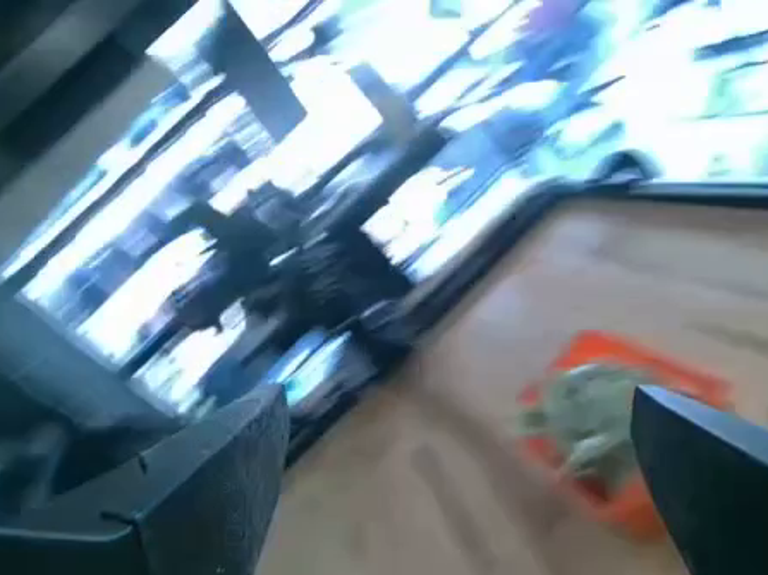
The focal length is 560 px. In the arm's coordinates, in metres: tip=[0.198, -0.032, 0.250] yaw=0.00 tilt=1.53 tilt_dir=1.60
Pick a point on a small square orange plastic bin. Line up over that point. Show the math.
Small square orange plastic bin: pixel (624, 508)
Where the gripper would land: below the image
Error right in the image ≈ -0.036 m
Error up in the image ≈ 0.185 m
Image right, in the arm's axes = (cos(yaw), sin(yaw)) = (cos(0.00), sin(0.00)) = (1.000, 0.000)
Image up, in the arm's axes = (-sin(yaw), cos(yaw)) = (0.000, 1.000)
Move = error right × image right + error up × image up = -0.036 × (1.000, 0.000) + 0.185 × (0.000, 1.000) = (-0.036, 0.185) m
Target = tip + move = (0.198, -0.032) + (-0.036, 0.185) = (0.162, 0.153) m
Distance to move = √((-0.036)² + 0.185²) = 0.188 m
Lined up already (within 0.02 m)? 0.188 ≥ 0.02, so no
